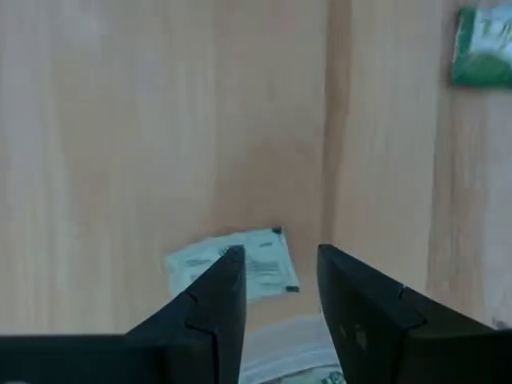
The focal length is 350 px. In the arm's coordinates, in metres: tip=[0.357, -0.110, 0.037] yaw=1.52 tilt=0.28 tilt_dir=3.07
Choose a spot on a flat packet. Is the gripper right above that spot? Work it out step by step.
Flat packet: pixel (268, 262)
Going straight down, the gripper lands at: (270, 234)
Error right in the image: about -0.001 m
Error up in the image: about -0.012 m
Image right, in the arm's axes = (cos(yaw), sin(yaw)) = (cos(1.52), sin(1.52)) = (0.051, 0.999)
Image up, in the arm's axes = (-sin(yaw), cos(yaw)) = (-0.999, 0.051)
Move = error right * image right + error up * image up = -0.001 * (0.051, 0.999) + (-0.012) * (-0.999, 0.051) = (0.012, -0.002) m
Goal = tip + move = (0.357, -0.110) + (0.012, -0.002) = (0.369, -0.112) m
Distance to move = sqrt(0.012^2 + (-0.002)^2) = 0.012 m
Lined up (within 0.02 m)? 0.012 < 0.02, so yes
